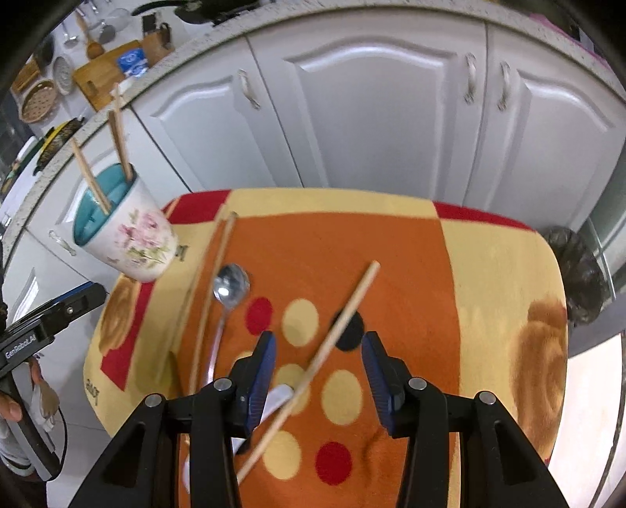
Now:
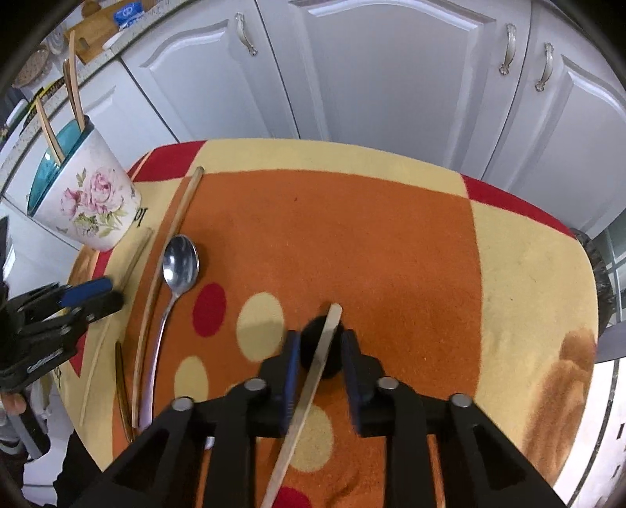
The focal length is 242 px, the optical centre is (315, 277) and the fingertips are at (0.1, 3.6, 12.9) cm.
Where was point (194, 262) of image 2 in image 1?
[245, 282]
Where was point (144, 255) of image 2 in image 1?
[193, 282]
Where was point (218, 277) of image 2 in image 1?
[263, 292]
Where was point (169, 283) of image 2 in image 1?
[222, 299]
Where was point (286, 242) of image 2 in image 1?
[313, 264]
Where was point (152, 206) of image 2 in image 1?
[192, 244]
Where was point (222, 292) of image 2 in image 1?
[268, 302]
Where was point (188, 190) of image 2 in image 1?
[227, 230]
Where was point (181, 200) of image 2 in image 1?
[222, 238]
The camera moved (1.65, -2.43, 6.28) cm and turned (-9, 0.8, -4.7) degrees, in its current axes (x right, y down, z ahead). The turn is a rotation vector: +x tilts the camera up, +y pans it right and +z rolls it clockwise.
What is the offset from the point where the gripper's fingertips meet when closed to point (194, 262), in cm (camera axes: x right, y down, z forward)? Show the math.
Same point in image 1: (245, 282)
Lens distortion: too large to triangulate
Depth: about 14.9 cm
Right of the camera: about -8.2 cm
Down from the camera: about -1.0 cm
Offset = (right, down, depth) - fingertips = (-8.2, -1.0, 14.9) - (0.1, 3.6, 12.9) = (-8.3, -4.6, 2.0) cm
Would closing now pinch that exact spot? no
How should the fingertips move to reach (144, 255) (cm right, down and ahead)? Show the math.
Same point in image 1: (193, 282)
Lens distortion: too large to triangulate
Depth: about 18.1 cm
Right of the camera: about -15.7 cm
Down from the camera: about -2.0 cm
Offset = (right, down, depth) - fingertips = (-15.7, -2.0, 18.1) - (0.1, 3.6, 12.9) = (-15.8, -5.6, 5.2) cm
Would closing now pinch that exact spot? no
